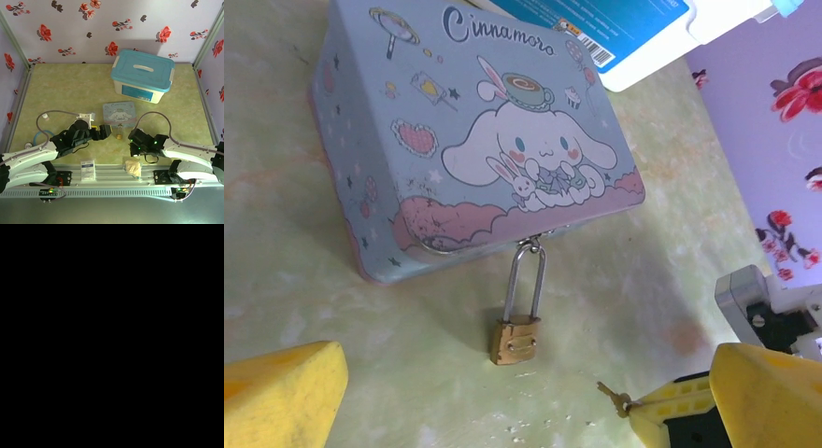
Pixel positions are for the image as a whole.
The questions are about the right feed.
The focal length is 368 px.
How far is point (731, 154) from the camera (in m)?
0.650
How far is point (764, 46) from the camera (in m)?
0.604
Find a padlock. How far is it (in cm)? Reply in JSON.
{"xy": [515, 341], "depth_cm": 21.5}
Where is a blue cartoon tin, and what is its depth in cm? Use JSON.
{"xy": [506, 122], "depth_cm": 18.6}
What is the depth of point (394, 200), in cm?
13.8
